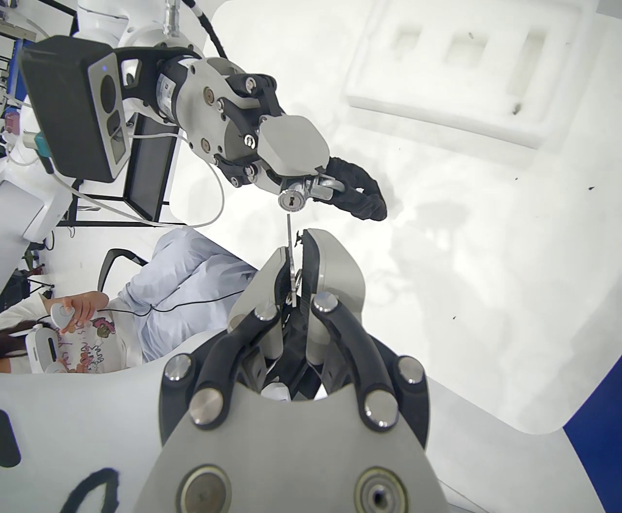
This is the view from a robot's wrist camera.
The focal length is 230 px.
**Distance, the keyhole at pixel 289,198 to the surface at 191,253? Report lengths in cm.**
79.7 cm

**What distance separates the surface at 548,204 from the surface at 409,89? Report lengths in cm.**
26.3 cm

**Please tell me the depth of the surface at 112,40 as seen from the camera. Report lengths in cm.**
18.4 cm

**Along the viewing direction, how far away is the keyhole at pixel 289,198? Report lengths in cm.**
15.5 cm

**Q: distance between the surface at 112,40 and the surface at 394,261? Report lengths in cm.**
45.0 cm

**Need the closer of the surface at 492,237 and the surface at 191,253 to the camera.**
The surface at 492,237

